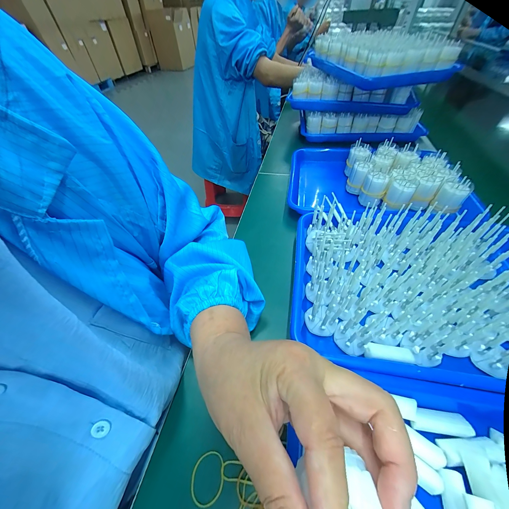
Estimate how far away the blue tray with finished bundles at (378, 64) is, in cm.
56.5
